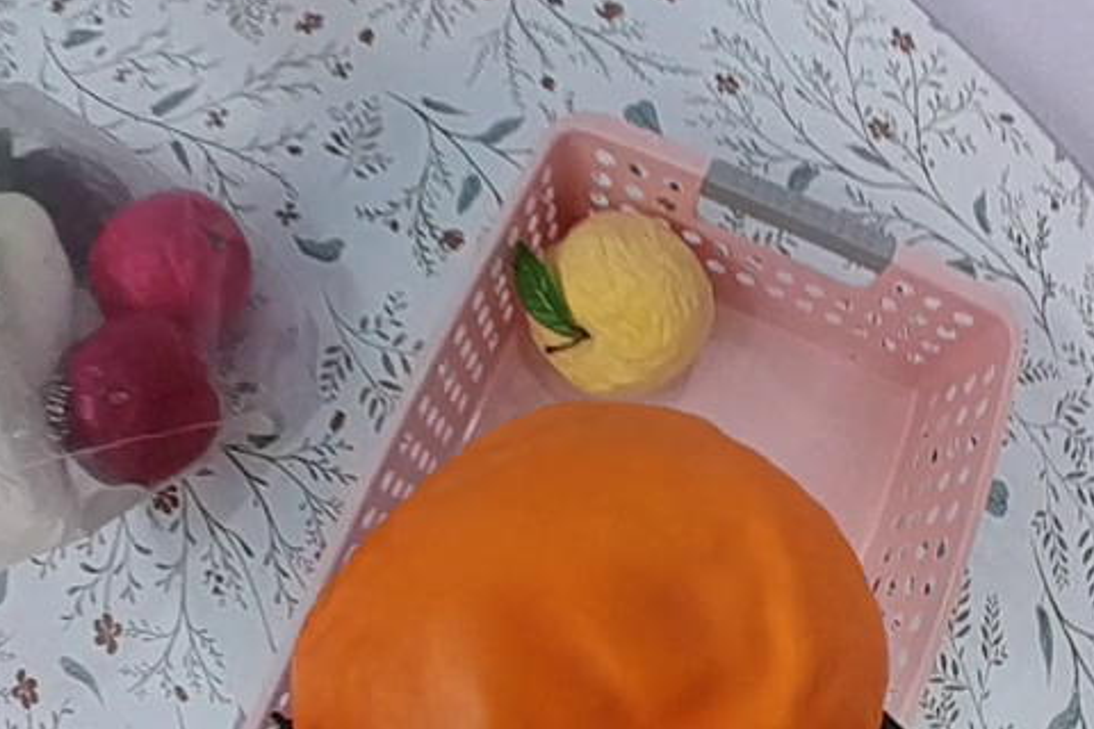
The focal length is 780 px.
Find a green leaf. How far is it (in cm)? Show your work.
Position in the image: (539, 290)
Edge pixels: (516, 248), (565, 336)
Size in the image = sqrt((565 - 516)^2 + (336 - 248)^2) = 101 px
Real size: about 4.0 cm
Distance = focal length * real size / size in the image = 780 * 4.0 / 101 = 30.9 cm
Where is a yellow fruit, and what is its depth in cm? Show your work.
Position in the image: (634, 285)
Edge pixels: (557, 370), (683, 245)
Size in the image = sqrt((683 - 557)^2 + (370 - 245)^2) = 177 px
Real size: about 6.9 cm
Distance = focal length * real size / size in the image = 780 * 6.9 / 177 = 30.4 cm
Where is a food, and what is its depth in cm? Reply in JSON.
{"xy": [589, 682], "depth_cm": 6.5}
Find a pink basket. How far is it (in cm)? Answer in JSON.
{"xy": [874, 388], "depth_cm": 35.3}
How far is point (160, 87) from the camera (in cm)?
39.5
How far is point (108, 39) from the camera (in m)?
0.407
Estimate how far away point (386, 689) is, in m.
0.068
